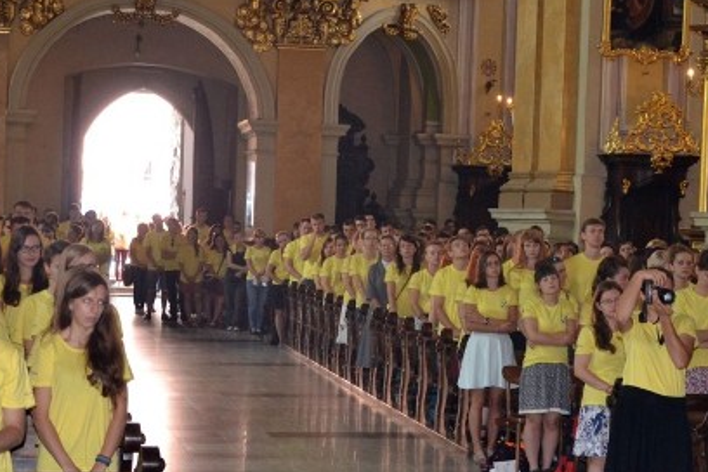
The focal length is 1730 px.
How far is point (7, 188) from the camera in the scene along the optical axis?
27358 millimetres

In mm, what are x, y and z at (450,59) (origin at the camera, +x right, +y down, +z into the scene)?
(1658, -3031, 29832)

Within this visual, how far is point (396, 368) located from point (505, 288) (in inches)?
151

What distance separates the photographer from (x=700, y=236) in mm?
18026

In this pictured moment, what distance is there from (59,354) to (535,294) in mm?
5342

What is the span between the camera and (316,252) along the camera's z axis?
74.4ft

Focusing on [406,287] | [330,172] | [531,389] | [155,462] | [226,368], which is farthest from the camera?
[330,172]

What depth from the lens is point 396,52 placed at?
32.8 metres

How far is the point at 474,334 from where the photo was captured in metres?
13.2

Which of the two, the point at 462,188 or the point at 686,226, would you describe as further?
the point at 462,188

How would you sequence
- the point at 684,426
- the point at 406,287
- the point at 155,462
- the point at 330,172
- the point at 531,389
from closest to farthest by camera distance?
the point at 155,462 → the point at 684,426 → the point at 531,389 → the point at 406,287 → the point at 330,172

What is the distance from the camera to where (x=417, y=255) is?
60.8ft

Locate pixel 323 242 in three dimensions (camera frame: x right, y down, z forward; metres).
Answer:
(-0.40, 0.08, 22.81)

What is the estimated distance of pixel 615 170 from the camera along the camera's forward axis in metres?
18.6

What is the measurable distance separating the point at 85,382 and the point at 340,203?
24.3 meters

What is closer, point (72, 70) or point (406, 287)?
point (406, 287)

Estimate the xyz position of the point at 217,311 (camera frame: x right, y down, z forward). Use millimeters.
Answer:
(-2099, 1164, 26745)

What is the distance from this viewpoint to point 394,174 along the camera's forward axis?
3244 centimetres

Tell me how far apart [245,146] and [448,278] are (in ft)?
55.2

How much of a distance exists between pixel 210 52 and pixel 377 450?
789 inches

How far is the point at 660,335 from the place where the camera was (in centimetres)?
889

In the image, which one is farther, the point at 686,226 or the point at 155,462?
the point at 686,226

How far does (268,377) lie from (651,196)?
4.71m
